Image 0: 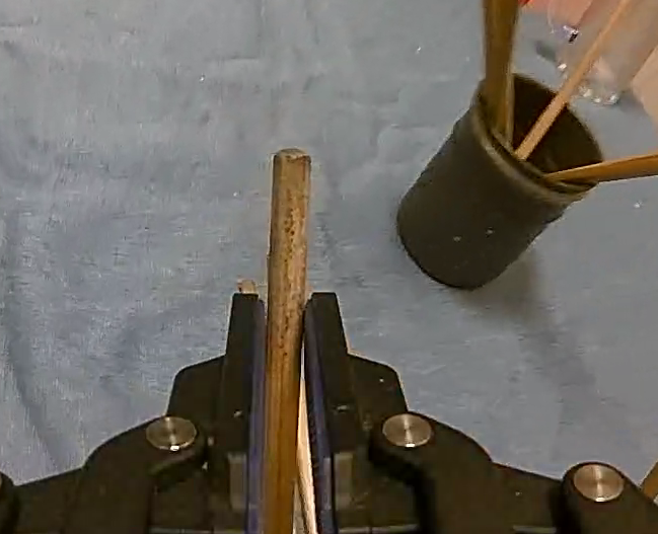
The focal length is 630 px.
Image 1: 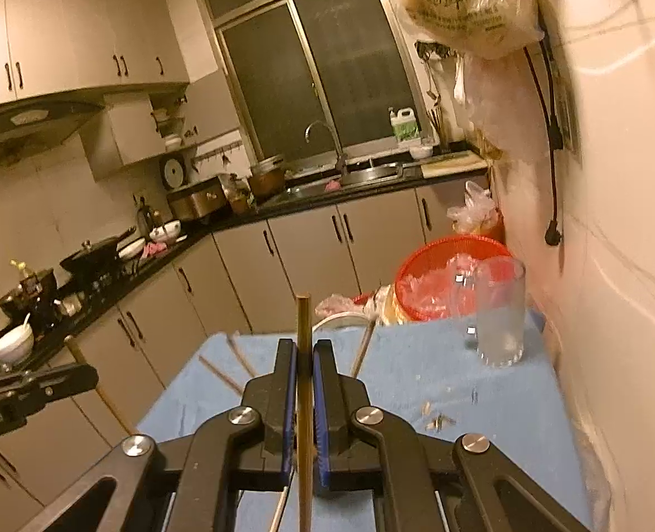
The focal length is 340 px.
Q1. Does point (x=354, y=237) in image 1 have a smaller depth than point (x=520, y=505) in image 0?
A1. no

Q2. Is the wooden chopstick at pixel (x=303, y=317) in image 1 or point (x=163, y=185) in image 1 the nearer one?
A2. the wooden chopstick at pixel (x=303, y=317) in image 1

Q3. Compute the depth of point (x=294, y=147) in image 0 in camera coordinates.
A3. around 14.4 in

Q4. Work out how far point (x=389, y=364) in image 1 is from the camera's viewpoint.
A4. around 21.6 in

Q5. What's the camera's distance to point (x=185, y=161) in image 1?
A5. around 85.8 in

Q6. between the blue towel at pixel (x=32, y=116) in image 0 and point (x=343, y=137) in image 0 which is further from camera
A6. point (x=343, y=137) in image 0

